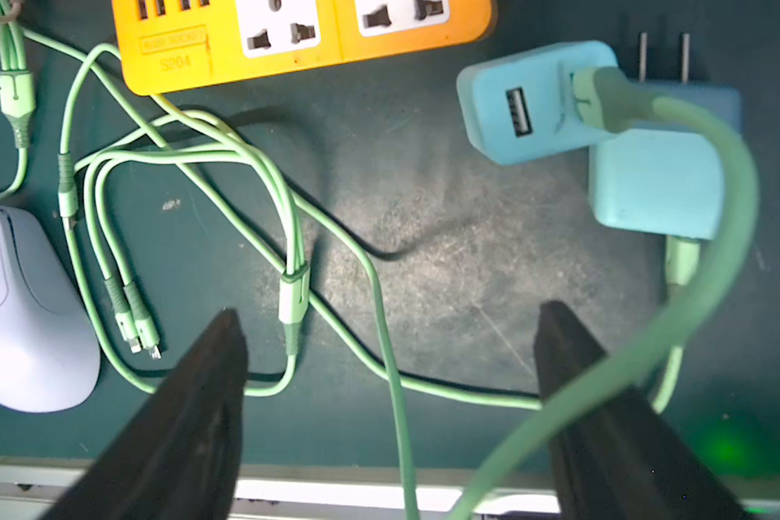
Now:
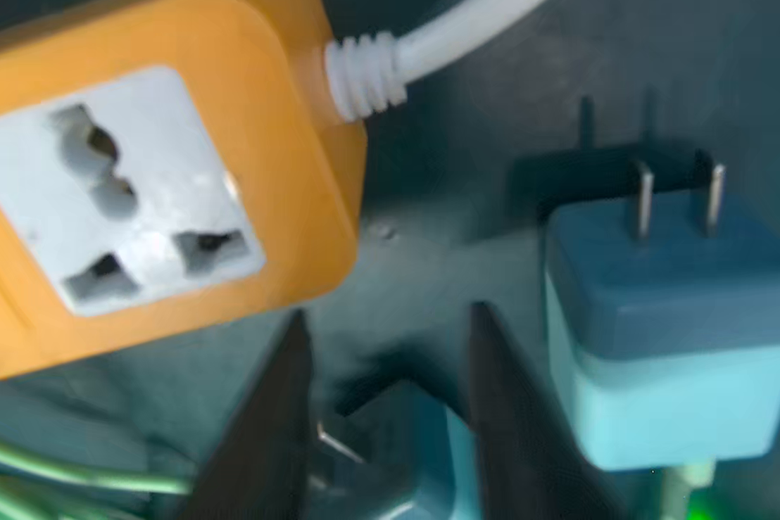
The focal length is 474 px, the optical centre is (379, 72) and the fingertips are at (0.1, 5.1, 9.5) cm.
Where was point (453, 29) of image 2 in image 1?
out of view
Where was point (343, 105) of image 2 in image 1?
out of view
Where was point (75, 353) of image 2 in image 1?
[354, 57]
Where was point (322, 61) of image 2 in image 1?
out of view
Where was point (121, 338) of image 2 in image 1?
[376, 50]
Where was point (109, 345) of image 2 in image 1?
[369, 54]
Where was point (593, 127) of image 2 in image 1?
[627, 29]
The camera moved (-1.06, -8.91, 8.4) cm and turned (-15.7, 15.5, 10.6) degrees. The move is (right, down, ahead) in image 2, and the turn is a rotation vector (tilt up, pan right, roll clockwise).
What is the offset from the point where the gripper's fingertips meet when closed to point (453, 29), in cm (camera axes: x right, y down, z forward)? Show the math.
Same point in image 1: out of view, so can't triangulate
Depth by eye ~ 7.9 cm
Right of the camera = (x - centre x) * depth / focal length = (453 - 379) * 7.9 / 474 = 1.2 cm
Down from the camera = (y - centre y) * depth / focal length = (29 - 72) * 7.9 / 474 = -0.7 cm
Offset = (right, down, depth) - fingertips = (1.2, -0.7, 7.9) - (0.1, 5.1, 9.5) = (1.1, -5.8, -1.6) cm
Between the fingers? no
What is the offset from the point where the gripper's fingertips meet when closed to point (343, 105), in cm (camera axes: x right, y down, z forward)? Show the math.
Same point in image 1: out of view, so can't triangulate
Depth by eye ~ 7.9 cm
Right of the camera = (x - centre x) * depth / focal length = (343 - 379) * 7.9 / 474 = -0.6 cm
Down from the camera = (y - centre y) * depth / focal length = (105 - 72) * 7.9 / 474 = 0.5 cm
Offset = (right, down, depth) - fingertips = (-0.6, 0.5, 7.9) - (0.1, 5.1, 9.5) = (-0.7, -4.6, -1.6) cm
Between the fingers? no
